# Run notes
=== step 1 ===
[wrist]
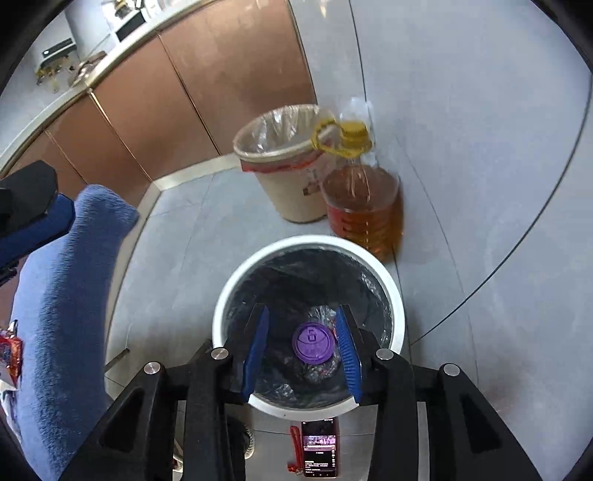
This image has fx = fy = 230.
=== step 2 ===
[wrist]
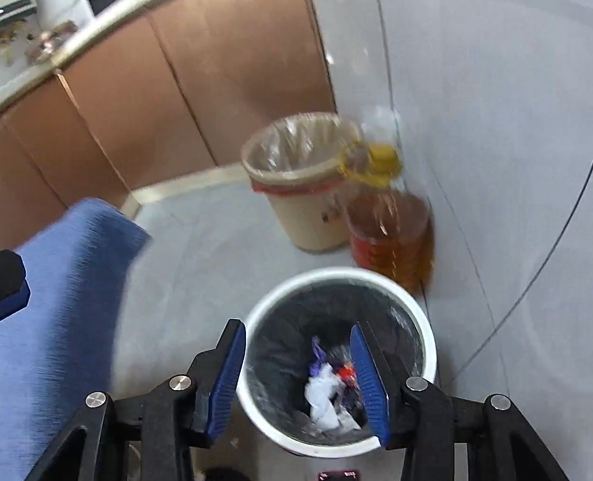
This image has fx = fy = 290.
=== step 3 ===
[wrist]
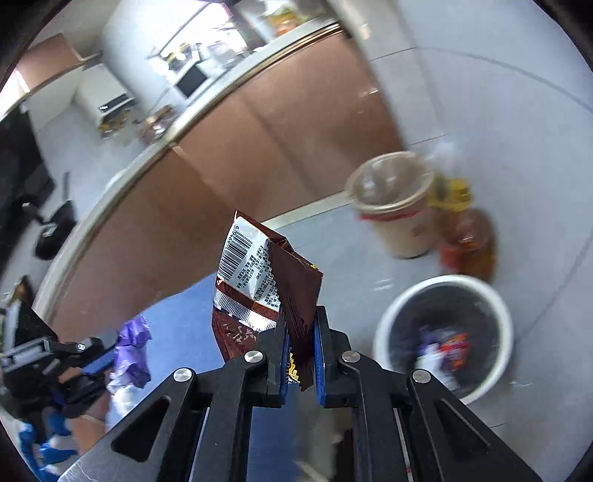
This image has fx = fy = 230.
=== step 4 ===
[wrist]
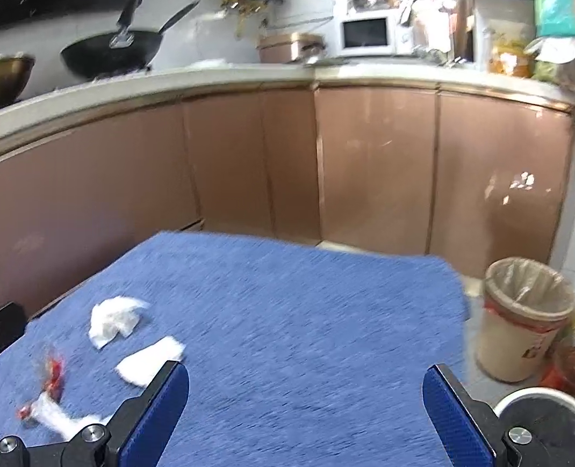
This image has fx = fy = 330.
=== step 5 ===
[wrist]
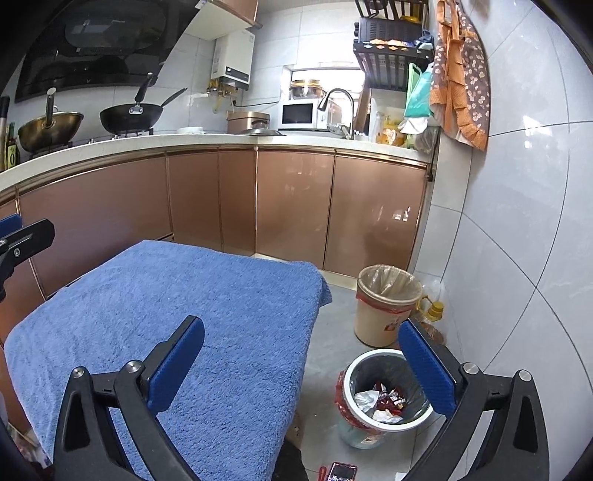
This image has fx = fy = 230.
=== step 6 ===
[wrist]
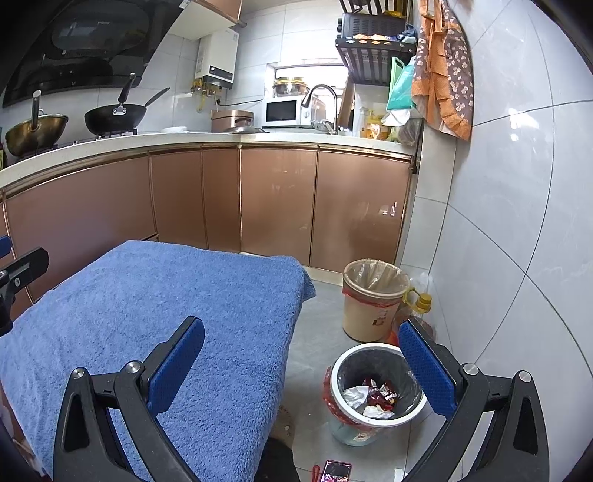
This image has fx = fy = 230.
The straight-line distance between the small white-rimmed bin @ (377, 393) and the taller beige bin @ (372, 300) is 328 millimetres.
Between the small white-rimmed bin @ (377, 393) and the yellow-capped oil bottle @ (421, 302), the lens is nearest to the small white-rimmed bin.
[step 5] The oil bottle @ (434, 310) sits 584 millimetres from the camera.
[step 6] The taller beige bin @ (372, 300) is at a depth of 750 millimetres.
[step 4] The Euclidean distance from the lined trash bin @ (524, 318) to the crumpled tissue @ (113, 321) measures 793 millimetres.
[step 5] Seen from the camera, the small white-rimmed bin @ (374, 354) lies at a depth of 532 millimetres.
